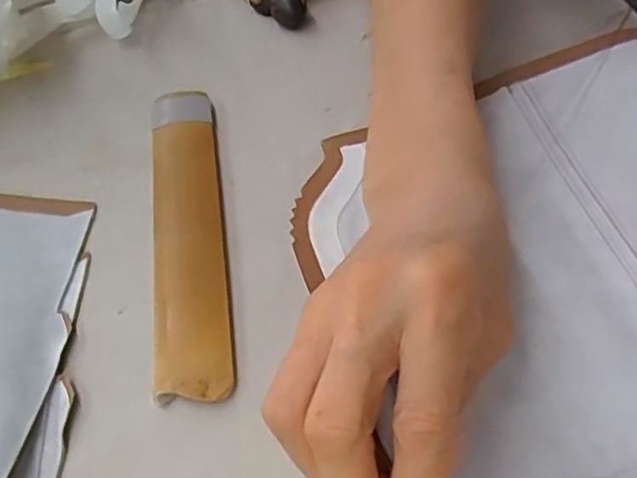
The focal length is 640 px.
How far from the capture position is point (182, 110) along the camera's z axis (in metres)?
0.332

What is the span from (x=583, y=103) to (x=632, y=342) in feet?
0.418

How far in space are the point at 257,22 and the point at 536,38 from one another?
0.170 metres

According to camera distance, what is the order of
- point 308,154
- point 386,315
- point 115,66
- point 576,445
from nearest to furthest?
point 386,315 < point 576,445 < point 308,154 < point 115,66

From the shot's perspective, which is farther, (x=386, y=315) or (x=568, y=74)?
(x=568, y=74)

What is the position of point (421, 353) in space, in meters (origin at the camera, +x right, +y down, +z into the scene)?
(0.030, 0.034, 0.189)

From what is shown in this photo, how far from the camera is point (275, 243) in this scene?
0.290 meters

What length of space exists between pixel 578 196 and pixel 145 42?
259 millimetres

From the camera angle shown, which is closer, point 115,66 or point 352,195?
point 352,195

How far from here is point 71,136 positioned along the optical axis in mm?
335

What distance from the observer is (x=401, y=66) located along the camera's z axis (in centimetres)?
27.9

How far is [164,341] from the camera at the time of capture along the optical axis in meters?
0.249

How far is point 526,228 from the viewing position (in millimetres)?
286

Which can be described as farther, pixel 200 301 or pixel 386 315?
pixel 200 301

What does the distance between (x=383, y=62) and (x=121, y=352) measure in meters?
0.169

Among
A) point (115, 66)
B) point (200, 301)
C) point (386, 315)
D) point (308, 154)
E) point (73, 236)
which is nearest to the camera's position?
point (386, 315)

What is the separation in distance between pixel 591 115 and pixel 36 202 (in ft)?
0.889

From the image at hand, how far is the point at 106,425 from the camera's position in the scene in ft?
0.769

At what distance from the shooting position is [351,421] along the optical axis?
0.182 meters

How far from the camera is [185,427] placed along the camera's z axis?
0.770 feet

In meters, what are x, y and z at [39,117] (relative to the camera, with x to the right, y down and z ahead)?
(-0.151, -0.065, 0.341)

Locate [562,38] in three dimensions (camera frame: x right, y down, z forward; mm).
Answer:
(146, -120, 386)

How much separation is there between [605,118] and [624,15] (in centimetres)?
11.4
